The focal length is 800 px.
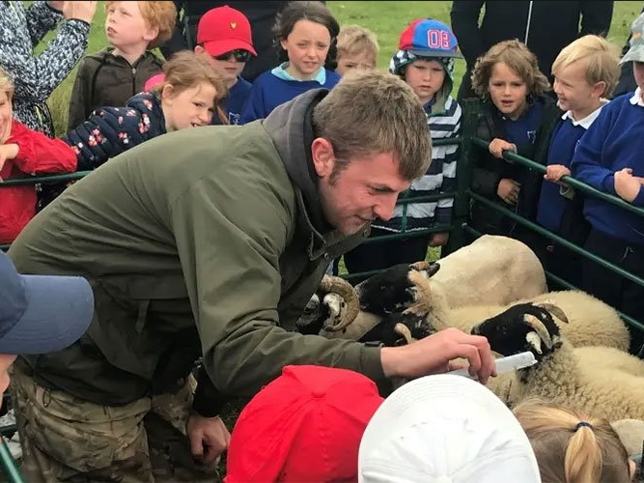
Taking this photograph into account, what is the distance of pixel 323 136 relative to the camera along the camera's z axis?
2.25 metres

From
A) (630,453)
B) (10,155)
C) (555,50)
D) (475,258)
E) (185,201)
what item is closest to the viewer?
(185,201)

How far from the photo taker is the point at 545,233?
3925mm

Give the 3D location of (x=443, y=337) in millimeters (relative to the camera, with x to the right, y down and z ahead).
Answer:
(313, 247, 2039)

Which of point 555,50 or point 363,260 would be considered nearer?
point 363,260

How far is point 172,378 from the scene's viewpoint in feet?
8.81

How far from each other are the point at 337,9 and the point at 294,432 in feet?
25.2

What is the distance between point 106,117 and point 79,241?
1570 millimetres

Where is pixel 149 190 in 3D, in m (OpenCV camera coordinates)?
(-0.48, -0.14, 2.25)

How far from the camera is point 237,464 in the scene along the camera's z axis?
185cm

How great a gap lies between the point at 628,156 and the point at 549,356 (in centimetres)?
126

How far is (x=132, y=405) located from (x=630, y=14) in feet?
20.2

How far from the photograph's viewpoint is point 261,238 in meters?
2.07

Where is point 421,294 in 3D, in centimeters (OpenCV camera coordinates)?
(44, 24, 355)

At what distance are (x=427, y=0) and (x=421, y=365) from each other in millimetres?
6476

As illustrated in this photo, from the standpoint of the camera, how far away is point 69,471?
2656mm

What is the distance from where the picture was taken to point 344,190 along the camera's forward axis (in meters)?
2.26

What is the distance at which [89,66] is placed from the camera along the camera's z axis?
441 centimetres

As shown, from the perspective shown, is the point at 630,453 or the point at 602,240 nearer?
the point at 630,453

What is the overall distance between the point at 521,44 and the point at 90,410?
11.0 ft

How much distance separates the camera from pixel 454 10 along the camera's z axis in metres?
5.71

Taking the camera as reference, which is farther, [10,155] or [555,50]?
[555,50]

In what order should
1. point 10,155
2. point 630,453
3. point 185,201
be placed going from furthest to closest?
1. point 10,155
2. point 630,453
3. point 185,201
